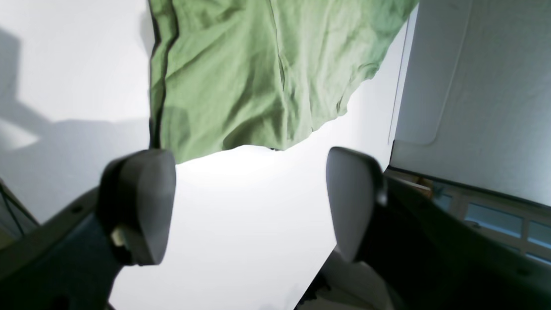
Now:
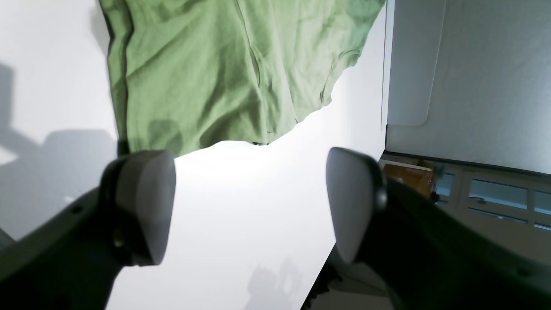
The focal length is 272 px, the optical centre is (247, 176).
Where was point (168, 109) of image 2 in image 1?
[198, 110]
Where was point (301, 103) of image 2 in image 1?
[319, 112]
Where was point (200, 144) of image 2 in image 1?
[223, 146]
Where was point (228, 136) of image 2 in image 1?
[250, 141]
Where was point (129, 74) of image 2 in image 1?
[168, 76]
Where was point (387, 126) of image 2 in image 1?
[395, 141]
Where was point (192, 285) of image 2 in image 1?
[197, 280]
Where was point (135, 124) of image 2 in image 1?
[168, 123]
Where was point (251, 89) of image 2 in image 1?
[276, 97]
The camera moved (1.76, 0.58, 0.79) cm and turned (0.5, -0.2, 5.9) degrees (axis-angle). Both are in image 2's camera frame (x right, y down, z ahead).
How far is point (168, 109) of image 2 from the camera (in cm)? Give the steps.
Same point in image 1: (198, 110)
Lens distortion: small
With the camera's turn undone = (198, 110) rotated by (-0.5, 0.2, -5.9) degrees = (193, 118)
Shift in x = 193 - 168 = 25 px
Pixels from centre = 193 - 247 = -54 px
Depth = (focal length * move right - pixels from centre * move ahead) / shift = (272 * 1.76 - (-54) * 0.79) / 25 = (478.72 - (-42.66)) / 25 = 521.38 / 25 = 20.9 cm
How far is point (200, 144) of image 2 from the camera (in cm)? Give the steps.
Same point in image 1: (223, 146)
Lens distortion: small
With the camera's turn undone = (223, 146) rotated by (-0.5, 0.2, -5.9) degrees = (221, 151)
Shift in x = 221 - 200 = 21 px
Pixels from centre = 221 - 247 = -26 px
Depth = (focal length * move right - pixels from centre * move ahead) / shift = (272 * 1.76 - (-26) * 0.79) / 21 = (478.72 - (-20.54)) / 21 = 499.26 / 21 = 23.8 cm
